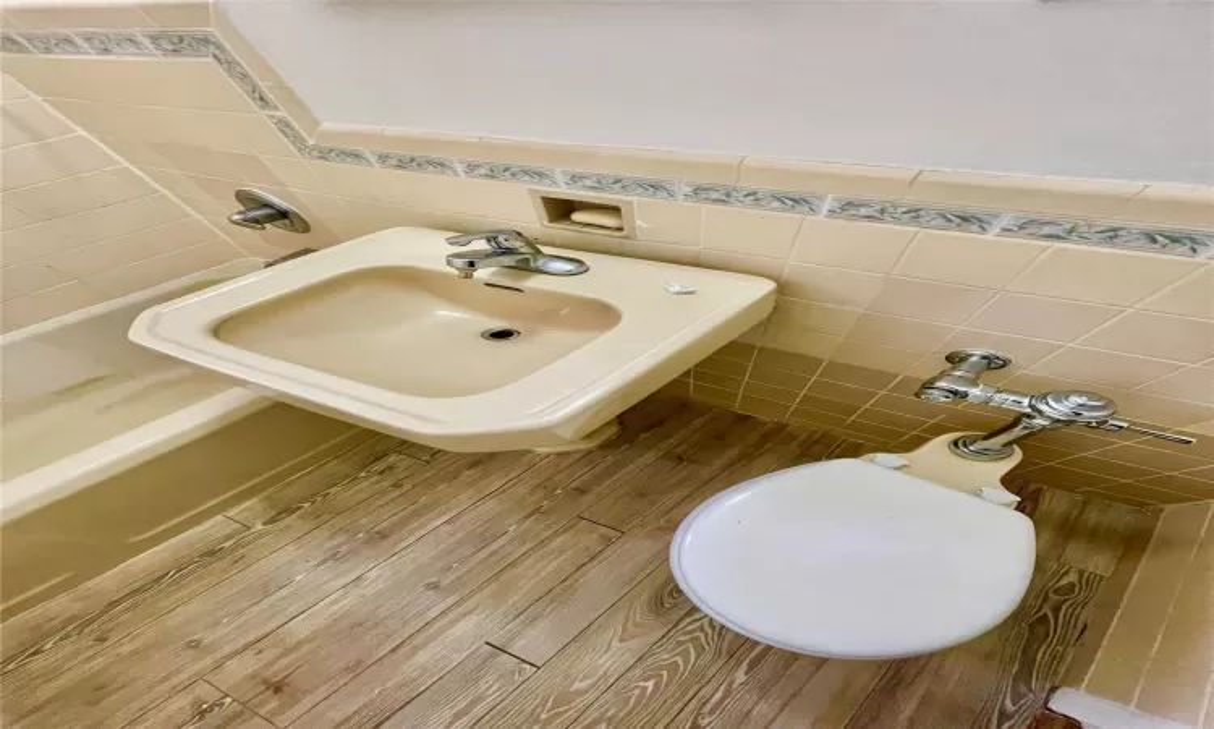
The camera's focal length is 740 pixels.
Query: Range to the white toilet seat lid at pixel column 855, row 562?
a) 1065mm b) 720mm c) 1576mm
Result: b) 720mm
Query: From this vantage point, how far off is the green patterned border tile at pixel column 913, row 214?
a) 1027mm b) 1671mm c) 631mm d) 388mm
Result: c) 631mm
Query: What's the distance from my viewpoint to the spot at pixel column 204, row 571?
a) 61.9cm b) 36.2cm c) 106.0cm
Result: c) 106.0cm
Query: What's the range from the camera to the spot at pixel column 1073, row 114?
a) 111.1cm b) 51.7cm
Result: b) 51.7cm
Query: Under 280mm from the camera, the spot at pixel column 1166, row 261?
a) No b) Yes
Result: a) No
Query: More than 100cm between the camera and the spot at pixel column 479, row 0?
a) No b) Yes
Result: a) No
